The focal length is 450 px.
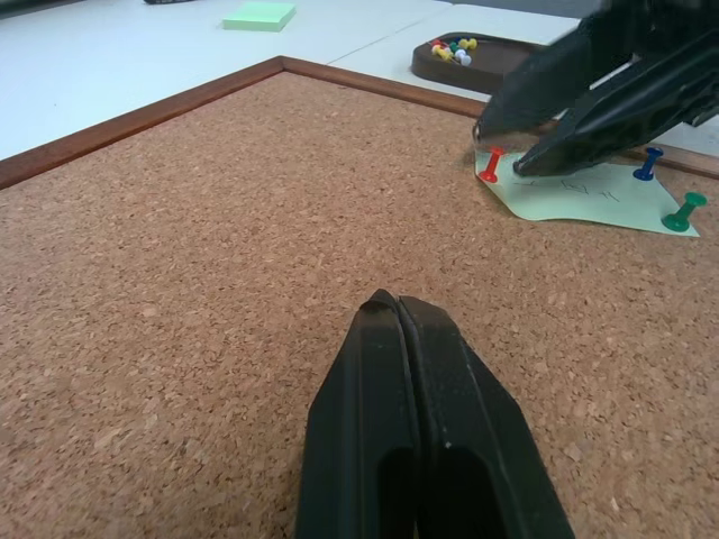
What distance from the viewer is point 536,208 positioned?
0.163 meters

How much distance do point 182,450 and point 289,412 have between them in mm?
23

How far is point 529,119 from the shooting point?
0.573 ft

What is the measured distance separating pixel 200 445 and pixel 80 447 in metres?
0.025

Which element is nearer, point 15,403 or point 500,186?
point 15,403

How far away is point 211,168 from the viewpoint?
17.9 cm

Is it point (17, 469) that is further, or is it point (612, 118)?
point (612, 118)

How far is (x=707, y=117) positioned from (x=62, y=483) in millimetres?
212

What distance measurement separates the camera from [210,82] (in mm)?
250

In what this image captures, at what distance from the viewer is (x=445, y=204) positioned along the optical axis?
164 millimetres

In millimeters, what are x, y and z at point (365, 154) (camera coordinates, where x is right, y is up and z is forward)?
(3, 52, 191)

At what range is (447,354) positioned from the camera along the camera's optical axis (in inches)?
2.86

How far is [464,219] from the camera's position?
0.516ft

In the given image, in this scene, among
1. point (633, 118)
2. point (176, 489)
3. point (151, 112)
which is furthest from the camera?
point (151, 112)

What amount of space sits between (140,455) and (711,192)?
8.60 inches

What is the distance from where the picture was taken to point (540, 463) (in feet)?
0.194

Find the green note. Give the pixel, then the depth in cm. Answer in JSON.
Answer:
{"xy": [584, 197], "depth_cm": 16.9}

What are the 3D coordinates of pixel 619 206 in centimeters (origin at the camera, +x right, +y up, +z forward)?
(9.8, 2.6, 16.6)
